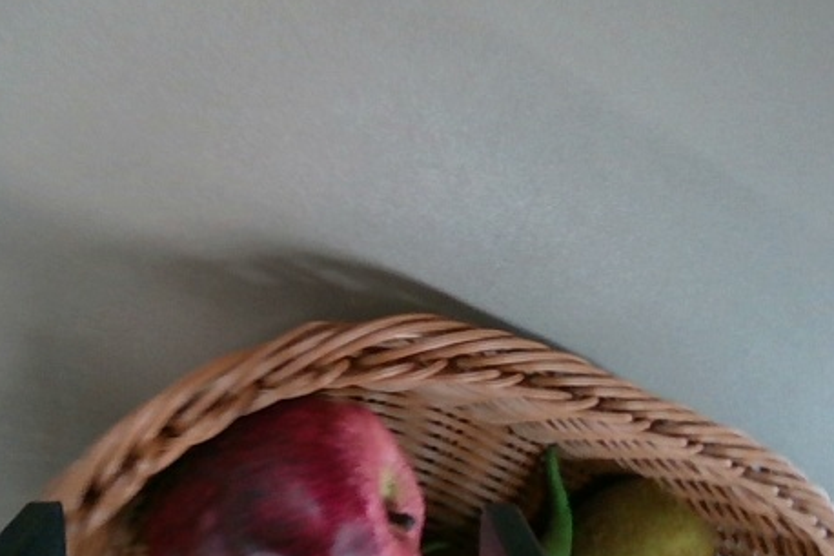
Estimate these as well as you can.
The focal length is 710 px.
- If the goal is clearance from the pear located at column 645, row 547, is the correct sideways move for the gripper right or left?
- Left.
- Is the apple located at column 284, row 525 to the left or right of the pear in the image?
- Left.
- To narrow the gap to the pear, which vertical direction should the gripper move in the picture?
- Down.
